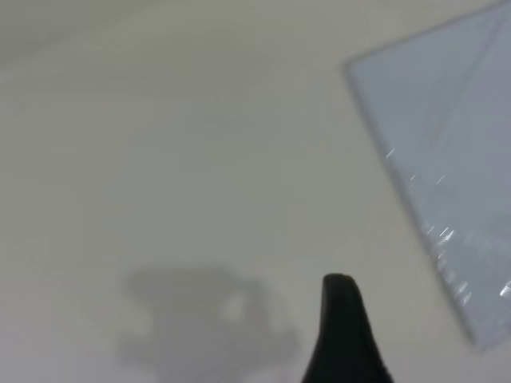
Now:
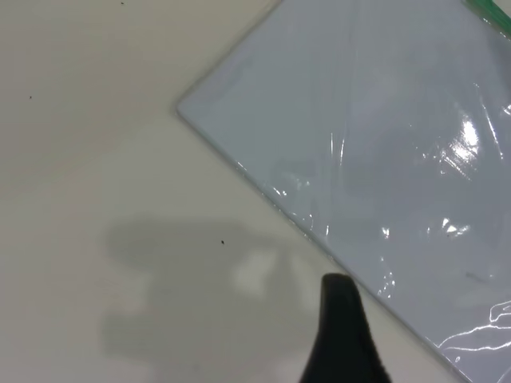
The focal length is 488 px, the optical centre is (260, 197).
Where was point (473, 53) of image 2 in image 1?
out of view
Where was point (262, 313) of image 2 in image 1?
[345, 214]
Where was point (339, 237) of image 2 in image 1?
[414, 190]
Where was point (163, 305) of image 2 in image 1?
[286, 182]
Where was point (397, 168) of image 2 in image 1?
[470, 163]
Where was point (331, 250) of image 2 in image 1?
[405, 195]
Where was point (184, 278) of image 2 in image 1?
[305, 172]
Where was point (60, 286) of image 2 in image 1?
[232, 144]
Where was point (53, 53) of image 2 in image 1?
[281, 11]
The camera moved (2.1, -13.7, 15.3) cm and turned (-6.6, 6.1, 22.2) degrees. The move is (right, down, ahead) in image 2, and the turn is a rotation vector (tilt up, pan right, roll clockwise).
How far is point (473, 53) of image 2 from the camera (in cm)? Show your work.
In image 1: out of view, so can't triangulate
Estimated depth: about 36.8 cm
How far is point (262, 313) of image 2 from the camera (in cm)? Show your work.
In image 1: (345, 214)
Lens distortion: small
Without the rotation = (345, 214) rotated by (6.6, -6.1, -22.2) degrees = (283, 136)
Disparity in y = 136 - 313 = -177 px
Pixels from centre = 136 - 197 = -61 px
Depth = (focal length * move down - pixels from centre * move ahead) / disparity = (488 * (-13.7) - (-61) * 15.3) / (-177) = (-6685.6 - (-933.3)) / (-177) = -5752.3 / (-177) = 32.5 cm
